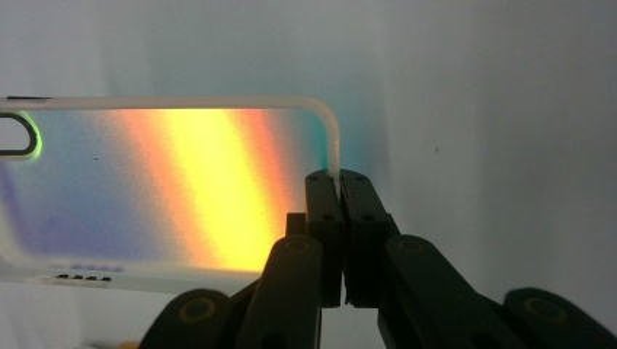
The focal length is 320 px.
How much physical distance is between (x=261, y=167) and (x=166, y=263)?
0.194ft

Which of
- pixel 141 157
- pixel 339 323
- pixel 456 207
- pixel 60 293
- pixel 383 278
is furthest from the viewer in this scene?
pixel 60 293

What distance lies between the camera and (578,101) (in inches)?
4.23

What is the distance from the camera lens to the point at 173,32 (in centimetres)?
14.9

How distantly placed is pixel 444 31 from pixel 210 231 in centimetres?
11.4

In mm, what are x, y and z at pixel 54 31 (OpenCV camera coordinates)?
(-138, -78, 171)

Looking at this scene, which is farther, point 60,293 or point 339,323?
point 60,293

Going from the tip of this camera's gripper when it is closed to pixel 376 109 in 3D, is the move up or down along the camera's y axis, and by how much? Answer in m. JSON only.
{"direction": "up", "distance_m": 0.034}

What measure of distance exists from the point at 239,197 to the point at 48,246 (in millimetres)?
85

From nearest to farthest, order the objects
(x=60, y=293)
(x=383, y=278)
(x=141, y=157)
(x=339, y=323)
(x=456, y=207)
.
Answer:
(x=383, y=278)
(x=141, y=157)
(x=456, y=207)
(x=339, y=323)
(x=60, y=293)

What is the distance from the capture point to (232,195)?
0.362ft

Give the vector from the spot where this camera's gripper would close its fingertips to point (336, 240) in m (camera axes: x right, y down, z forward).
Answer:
(-0.003, 0.008, -0.041)

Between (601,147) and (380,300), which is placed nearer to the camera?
(380,300)

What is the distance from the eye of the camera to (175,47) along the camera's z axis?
15.0cm

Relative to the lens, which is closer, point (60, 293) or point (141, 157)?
point (141, 157)

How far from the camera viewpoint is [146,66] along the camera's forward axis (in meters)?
0.158

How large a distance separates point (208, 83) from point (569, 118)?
0.146m

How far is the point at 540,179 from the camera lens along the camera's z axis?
116mm

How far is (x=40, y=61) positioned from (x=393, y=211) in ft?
0.690

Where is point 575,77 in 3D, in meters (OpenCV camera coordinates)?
(0.091, -0.033, 0.106)

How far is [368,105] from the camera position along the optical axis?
0.129m

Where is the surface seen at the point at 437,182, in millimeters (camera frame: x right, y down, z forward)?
(52, 3, 127)

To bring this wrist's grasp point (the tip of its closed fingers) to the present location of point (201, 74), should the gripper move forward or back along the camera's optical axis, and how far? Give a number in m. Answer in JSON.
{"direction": "forward", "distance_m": 0.036}

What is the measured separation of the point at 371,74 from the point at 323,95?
0.070ft

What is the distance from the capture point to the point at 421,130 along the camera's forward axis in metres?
0.125

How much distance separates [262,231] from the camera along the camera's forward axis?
0.374 ft

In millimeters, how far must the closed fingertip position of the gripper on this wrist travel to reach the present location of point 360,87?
47
